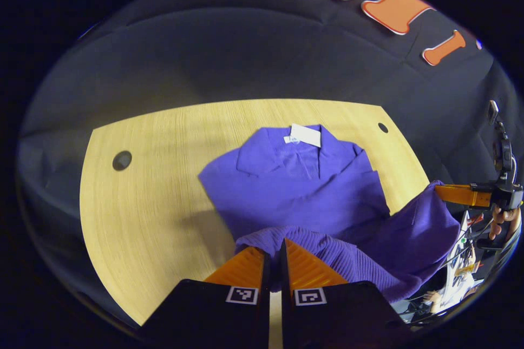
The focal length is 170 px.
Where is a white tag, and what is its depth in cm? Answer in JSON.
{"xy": [304, 134], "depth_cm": 44.1}
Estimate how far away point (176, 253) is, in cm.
24.7
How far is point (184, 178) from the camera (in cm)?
31.8
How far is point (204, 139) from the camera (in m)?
0.367
